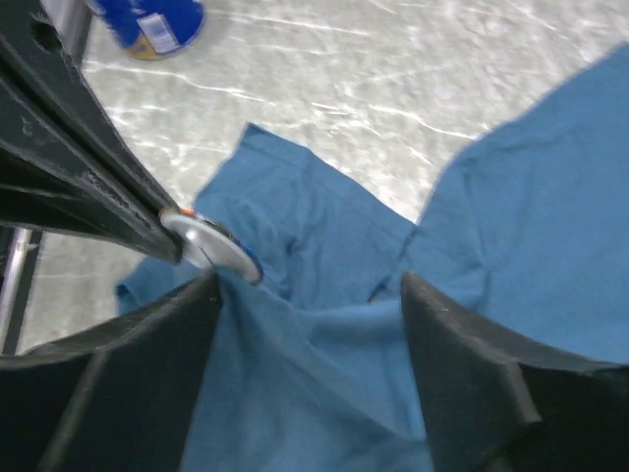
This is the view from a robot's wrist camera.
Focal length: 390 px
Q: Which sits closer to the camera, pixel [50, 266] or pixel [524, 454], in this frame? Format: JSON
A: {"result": "pixel [524, 454]"}
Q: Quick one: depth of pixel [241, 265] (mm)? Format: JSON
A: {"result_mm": 140}
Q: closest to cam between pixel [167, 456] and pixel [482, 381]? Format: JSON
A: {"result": "pixel [482, 381]"}
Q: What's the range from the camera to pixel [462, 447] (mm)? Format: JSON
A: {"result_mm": 86}
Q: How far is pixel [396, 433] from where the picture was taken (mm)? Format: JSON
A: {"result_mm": 248}
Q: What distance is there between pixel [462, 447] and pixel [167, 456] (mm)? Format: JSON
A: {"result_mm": 76}
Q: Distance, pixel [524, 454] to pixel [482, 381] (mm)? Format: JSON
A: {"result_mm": 14}
